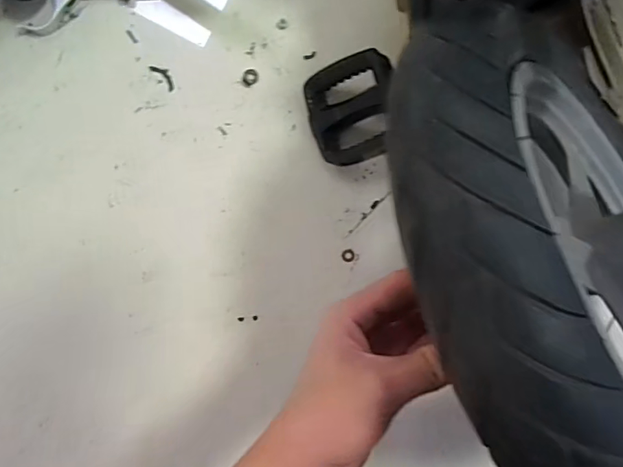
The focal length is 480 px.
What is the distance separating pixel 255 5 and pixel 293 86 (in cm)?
7.5

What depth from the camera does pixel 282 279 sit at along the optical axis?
1.344ft

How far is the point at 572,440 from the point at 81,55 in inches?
16.10

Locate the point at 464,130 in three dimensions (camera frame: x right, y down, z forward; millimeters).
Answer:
(52, -36, 167)

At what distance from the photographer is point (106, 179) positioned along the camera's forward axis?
38.7 cm

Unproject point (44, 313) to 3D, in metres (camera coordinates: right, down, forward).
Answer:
(-0.222, 0.065, 0.396)

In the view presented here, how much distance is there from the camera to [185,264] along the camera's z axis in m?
0.394

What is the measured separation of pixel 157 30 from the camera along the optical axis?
38.1cm

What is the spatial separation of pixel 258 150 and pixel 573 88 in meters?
0.229

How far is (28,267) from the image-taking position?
389 mm

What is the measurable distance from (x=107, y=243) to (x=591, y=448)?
353 mm

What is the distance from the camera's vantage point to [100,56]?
0.382 meters

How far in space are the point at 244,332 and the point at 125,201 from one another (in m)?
0.146

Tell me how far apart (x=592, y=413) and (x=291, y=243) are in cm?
28.4

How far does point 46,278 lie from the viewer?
0.392 meters

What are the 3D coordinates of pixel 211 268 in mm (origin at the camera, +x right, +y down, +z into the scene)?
(-83, 27, 394)

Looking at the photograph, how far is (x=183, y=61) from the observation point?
38.6 cm

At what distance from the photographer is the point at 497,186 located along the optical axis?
0.516 feet
